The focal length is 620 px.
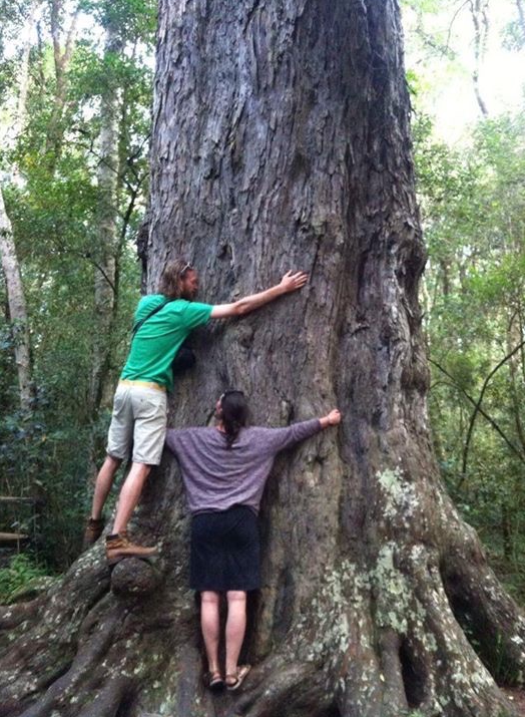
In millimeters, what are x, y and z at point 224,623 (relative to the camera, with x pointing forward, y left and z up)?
(3890, 234, -1647)

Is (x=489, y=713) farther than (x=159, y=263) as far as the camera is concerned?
No

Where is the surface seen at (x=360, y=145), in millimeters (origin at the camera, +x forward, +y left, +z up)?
(4721, -739, 1606)

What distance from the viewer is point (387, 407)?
4403mm

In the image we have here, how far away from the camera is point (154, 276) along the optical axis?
4.85 meters

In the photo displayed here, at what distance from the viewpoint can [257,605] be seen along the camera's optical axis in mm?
3935

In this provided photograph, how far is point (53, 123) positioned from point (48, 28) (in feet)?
39.3

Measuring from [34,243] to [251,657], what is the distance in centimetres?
810

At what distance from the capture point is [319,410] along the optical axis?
423 cm

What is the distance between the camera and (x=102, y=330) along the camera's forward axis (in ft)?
30.8

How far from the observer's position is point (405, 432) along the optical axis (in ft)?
14.4

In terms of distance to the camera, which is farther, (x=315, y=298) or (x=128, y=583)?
(x=315, y=298)

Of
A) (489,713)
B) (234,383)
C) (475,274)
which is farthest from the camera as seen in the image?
(475,274)

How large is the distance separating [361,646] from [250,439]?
140 centimetres

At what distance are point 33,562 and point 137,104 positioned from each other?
23.3 feet

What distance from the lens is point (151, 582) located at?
375 centimetres

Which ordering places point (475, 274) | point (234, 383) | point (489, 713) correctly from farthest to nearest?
point (475, 274) → point (234, 383) → point (489, 713)

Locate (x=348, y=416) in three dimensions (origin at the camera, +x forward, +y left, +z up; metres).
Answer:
(4.39, -0.60, -0.41)

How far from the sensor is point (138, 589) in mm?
3702

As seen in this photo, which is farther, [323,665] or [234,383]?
[234,383]

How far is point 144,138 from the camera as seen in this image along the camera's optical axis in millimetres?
10106

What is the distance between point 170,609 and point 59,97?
13.5 meters

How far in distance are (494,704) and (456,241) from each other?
35.0 ft
